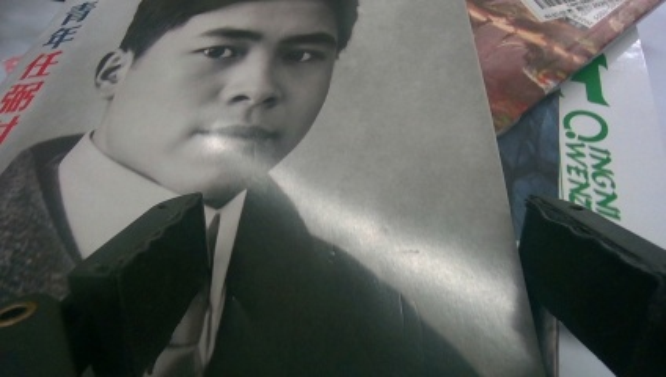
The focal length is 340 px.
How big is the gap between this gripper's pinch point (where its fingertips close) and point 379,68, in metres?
0.049

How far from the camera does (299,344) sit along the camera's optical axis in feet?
0.265

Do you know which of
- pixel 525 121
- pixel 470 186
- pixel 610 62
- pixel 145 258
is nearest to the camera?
pixel 145 258

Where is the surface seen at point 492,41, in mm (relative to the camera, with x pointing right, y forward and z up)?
(63, 133, 57)

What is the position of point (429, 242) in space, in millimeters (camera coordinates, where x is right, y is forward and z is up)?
(25, 87, -14)

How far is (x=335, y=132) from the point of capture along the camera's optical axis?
0.105 m

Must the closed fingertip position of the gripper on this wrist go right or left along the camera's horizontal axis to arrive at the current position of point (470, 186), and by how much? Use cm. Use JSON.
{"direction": "right", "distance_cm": 2.9}

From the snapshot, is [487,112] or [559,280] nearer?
[559,280]

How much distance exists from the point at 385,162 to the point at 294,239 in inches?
1.32

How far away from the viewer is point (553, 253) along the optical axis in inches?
2.93

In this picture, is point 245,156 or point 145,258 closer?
point 145,258

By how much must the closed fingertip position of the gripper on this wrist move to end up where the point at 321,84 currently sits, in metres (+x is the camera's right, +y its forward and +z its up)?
(-0.013, 0.006, 0.042)

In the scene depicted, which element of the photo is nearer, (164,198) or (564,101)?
(164,198)

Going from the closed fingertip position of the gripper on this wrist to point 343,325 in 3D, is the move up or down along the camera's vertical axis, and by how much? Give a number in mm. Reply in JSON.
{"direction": "down", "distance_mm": 26}

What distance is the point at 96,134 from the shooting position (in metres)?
0.121

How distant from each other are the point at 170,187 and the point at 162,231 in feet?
0.117

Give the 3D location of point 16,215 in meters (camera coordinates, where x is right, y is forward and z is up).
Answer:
(-0.097, 0.104, -0.009)

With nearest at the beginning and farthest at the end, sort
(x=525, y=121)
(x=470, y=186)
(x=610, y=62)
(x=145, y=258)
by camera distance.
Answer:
(x=145, y=258)
(x=470, y=186)
(x=525, y=121)
(x=610, y=62)

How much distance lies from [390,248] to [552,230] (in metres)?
0.036

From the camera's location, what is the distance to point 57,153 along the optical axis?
119mm

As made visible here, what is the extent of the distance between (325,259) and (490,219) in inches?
1.73

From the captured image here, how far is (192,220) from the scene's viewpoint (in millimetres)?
81

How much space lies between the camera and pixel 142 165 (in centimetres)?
10.8

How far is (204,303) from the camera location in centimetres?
8.6

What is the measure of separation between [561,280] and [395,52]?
3.51 inches

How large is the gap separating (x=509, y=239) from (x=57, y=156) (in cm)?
14.6

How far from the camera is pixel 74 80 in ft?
0.475
